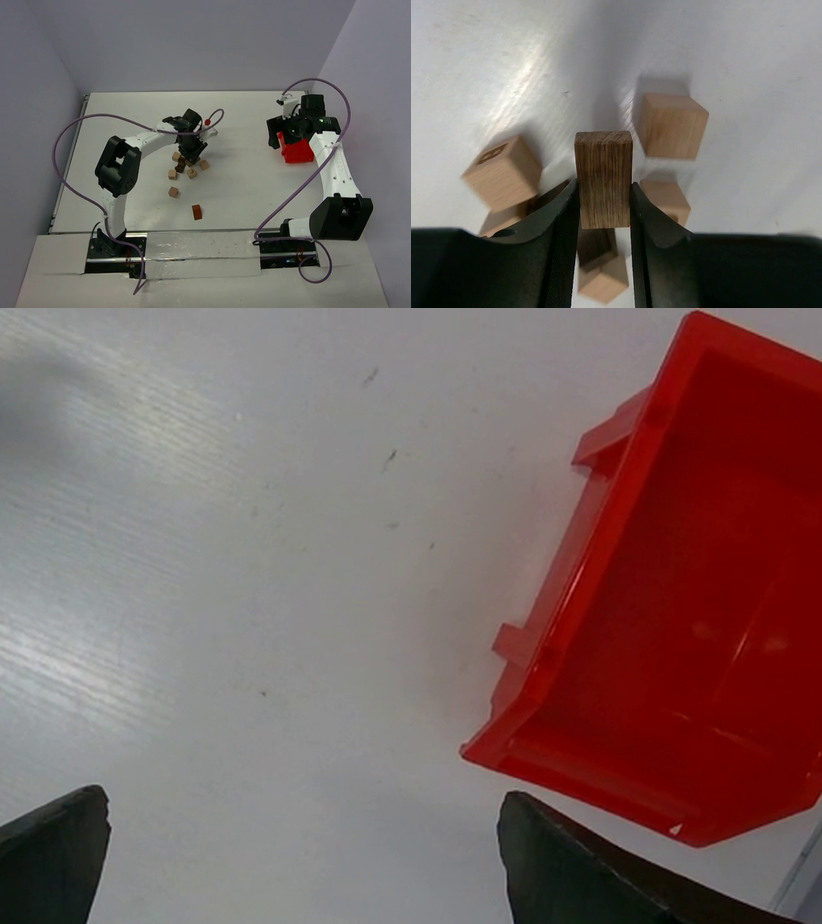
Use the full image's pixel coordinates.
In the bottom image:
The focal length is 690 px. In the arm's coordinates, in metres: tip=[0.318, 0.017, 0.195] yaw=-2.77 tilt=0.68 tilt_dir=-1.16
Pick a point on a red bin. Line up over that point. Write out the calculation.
Red bin: at (706, 602)
Where the gripper would land: (332, 682)
Gap right in the picture: about 0.174 m
Gap up in the picture: about 0.039 m
Picture right, in the arm's axes = (cos(yaw), sin(yaw)) = (cos(-2.77), sin(-2.77)) = (-0.932, -0.363)
Picture up, in the arm's axes = (-sin(yaw), cos(yaw)) = (0.363, -0.932)
Move = gap right * picture right + gap up * picture up = 0.174 * (-0.932, -0.363) + 0.039 * (0.363, -0.932) = (-0.148, -0.100) m
New position = tip + move = (0.318, 0.017) + (-0.148, -0.100) = (0.170, -0.083) m
Distance to move = sqrt((-0.148)^2 + (-0.100)^2) = 0.179 m
Lined up before moving (within 0.02 m)? 0.179 >= 0.02, so no
